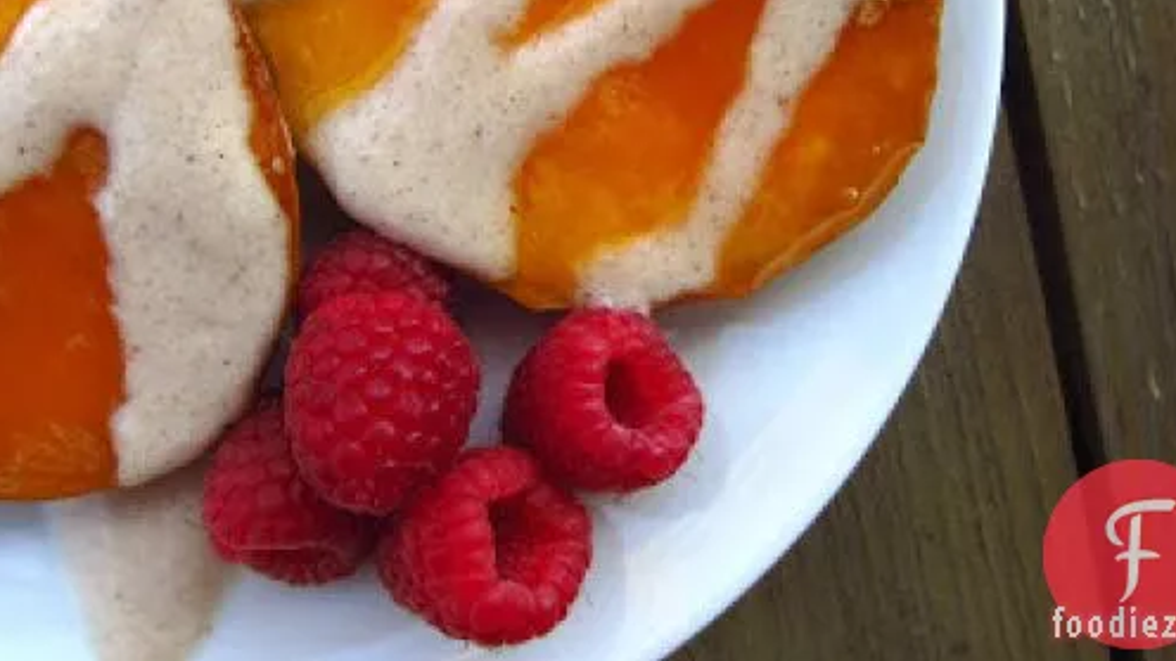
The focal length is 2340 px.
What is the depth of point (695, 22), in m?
0.250
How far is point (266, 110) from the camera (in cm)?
24.3
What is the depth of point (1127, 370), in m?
0.289
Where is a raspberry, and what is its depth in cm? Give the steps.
Position in the image: (378, 399)
Edges: (352, 510), (404, 292)
Size in pixels = sqrt((404 - 352)**2 + (510 - 292)**2) = 224 px
Physical size ~ 2.2 cm
Distance from the camera = focal length * physical size / size in pixels = 2340 * 2.2 / 224 = 23.0 cm
